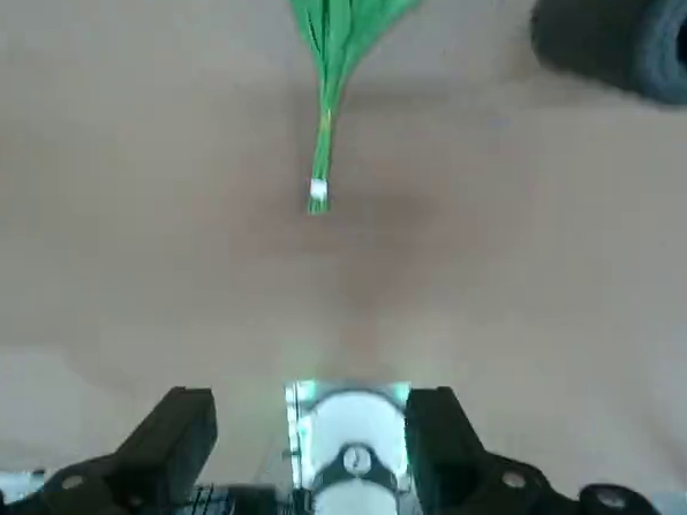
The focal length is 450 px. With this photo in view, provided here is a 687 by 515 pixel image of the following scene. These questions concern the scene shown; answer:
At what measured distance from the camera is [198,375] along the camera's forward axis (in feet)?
2.233

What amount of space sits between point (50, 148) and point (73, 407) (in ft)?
1.461

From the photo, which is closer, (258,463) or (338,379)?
(338,379)

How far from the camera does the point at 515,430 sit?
0.732 meters

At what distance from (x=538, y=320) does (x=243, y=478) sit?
1.930ft

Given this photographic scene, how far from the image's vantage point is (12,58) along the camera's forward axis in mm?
456

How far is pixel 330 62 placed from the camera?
441 millimetres

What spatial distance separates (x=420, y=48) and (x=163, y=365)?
22.05 inches

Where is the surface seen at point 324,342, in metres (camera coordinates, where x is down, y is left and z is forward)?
(0.123, 0.027, 0.642)

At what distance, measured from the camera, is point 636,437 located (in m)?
0.735

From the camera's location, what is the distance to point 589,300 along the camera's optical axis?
1.955 feet

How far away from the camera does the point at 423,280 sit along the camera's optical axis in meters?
0.585

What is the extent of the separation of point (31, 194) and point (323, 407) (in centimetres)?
48.3

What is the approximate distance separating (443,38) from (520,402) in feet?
1.791

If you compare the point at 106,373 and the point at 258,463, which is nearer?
the point at 106,373

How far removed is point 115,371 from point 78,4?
50.1cm

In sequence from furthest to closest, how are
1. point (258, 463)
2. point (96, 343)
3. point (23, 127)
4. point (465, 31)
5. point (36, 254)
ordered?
point (258, 463) > point (96, 343) > point (36, 254) > point (23, 127) > point (465, 31)

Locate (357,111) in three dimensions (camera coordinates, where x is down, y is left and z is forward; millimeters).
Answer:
(-157, -15, 476)

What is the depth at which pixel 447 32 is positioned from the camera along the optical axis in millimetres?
436

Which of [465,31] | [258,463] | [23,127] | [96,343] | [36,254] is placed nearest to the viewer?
[465,31]

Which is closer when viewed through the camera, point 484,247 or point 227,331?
point 484,247

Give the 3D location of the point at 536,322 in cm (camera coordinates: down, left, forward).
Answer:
(8.9, -26.7, 61.6)

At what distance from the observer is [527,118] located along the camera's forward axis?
47.6 centimetres
